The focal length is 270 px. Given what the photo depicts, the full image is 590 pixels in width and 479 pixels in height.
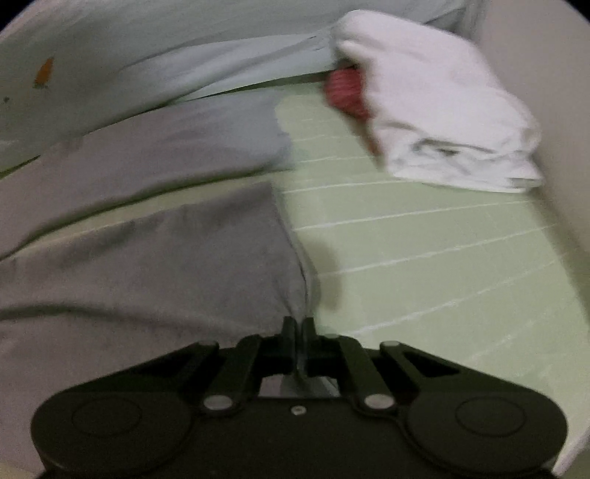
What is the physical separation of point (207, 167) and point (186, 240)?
0.11 meters

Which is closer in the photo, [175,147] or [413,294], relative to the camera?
[413,294]

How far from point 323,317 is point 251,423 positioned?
0.420 feet

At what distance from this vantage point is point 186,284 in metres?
0.17

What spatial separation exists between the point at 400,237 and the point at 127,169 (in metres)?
0.31

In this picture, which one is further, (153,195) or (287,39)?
(287,39)

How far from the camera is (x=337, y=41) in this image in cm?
33.9

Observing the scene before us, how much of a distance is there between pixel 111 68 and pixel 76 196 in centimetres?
22.0

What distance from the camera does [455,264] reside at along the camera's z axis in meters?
0.21

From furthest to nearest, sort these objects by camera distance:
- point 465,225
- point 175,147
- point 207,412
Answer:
1. point 175,147
2. point 465,225
3. point 207,412

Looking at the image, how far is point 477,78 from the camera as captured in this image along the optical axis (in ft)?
0.84

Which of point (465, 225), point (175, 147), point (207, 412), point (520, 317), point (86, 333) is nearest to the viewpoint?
point (207, 412)

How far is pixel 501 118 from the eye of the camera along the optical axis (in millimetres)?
231

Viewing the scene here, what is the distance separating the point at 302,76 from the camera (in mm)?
425

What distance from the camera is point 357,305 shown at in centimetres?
18.3

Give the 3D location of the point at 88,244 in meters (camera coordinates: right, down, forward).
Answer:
(-0.192, -0.013, 0.191)

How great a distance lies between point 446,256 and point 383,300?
77 millimetres

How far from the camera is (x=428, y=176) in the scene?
10.30 inches

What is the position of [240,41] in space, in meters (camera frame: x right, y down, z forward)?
(-0.096, -0.343, 0.324)

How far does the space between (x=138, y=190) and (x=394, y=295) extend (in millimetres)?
264

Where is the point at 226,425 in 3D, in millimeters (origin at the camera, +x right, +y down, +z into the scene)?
(-16, 35, 48)

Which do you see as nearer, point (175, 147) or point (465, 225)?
point (465, 225)

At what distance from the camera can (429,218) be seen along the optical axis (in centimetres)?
23.6
